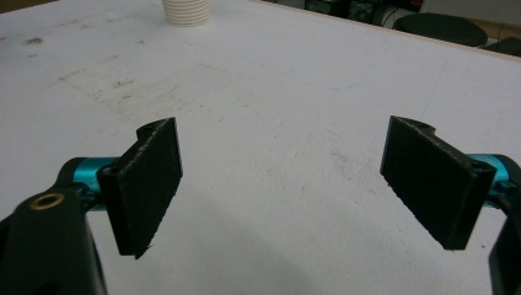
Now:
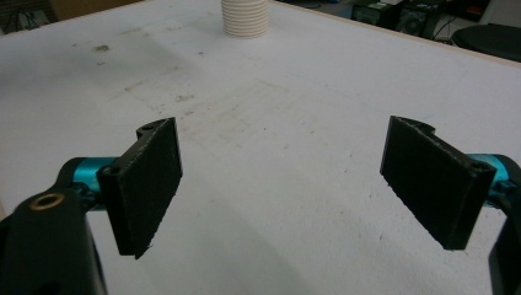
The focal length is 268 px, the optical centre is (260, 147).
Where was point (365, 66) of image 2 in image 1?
[300, 46]
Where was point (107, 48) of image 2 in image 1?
[40, 41]
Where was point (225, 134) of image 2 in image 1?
[162, 113]
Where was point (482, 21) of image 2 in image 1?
[421, 11]
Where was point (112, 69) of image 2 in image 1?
[46, 60]
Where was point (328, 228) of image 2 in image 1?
[255, 185]
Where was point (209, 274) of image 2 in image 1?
hidden
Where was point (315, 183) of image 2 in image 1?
[246, 149]
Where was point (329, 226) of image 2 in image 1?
[257, 183]
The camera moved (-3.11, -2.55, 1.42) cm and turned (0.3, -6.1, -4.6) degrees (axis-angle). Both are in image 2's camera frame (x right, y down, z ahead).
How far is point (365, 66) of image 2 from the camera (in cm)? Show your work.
Match in image 1: (300, 46)
Lens distortion: small
With the camera's turn undone = (300, 46) rotated by (-0.3, 6.1, 4.6) degrees = (338, 50)
Disparity in x = 338 - 365 = -27 px
Pixels from centre = 338 - 260 = 78 px
Depth = (focal length * move right - pixels from centre * move ahead) / disparity = (268 * (-3.11) - 78 * 1.42) / (-27) = (-833.48 - 110.76) / (-27) = -944.24 / (-27) = 35.0 cm
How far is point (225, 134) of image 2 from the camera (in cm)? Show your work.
Match in image 1: (162, 113)
Lens distortion: small
With the camera's turn undone = (162, 113) rotated by (-0.3, 6.1, 4.6) degrees = (196, 109)
Disparity in x = 196 - 225 = -29 px
Pixels from centre = 196 - 260 = -64 px
Depth = (focal length * move right - pixels from centre * move ahead) / disparity = (268 * (-3.11) - (-64) * 1.42) / (-29) = (-833.48 - (-90.88)) / (-29) = -742.6 / (-29) = 25.6 cm
